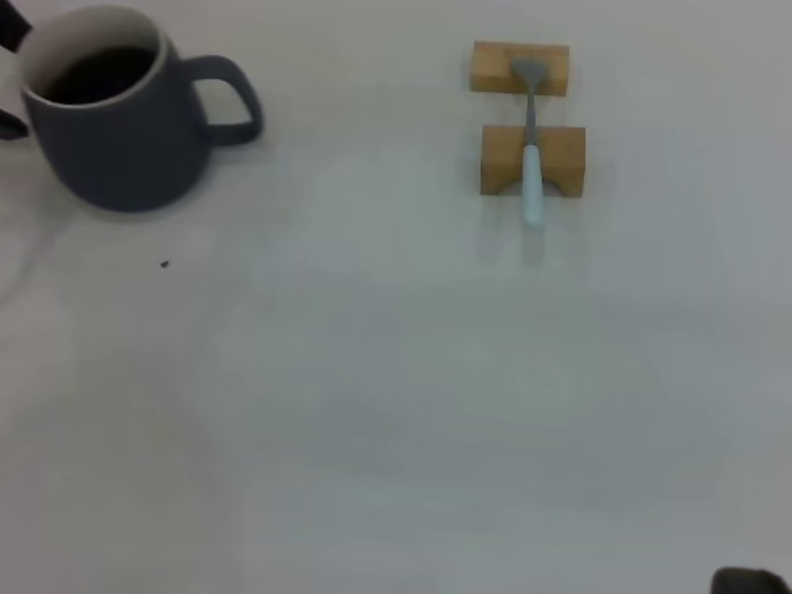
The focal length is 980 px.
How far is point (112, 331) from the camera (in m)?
0.531
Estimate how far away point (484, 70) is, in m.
0.614
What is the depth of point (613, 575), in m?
0.468
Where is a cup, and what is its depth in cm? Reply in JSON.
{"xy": [128, 150], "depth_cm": 51.8}
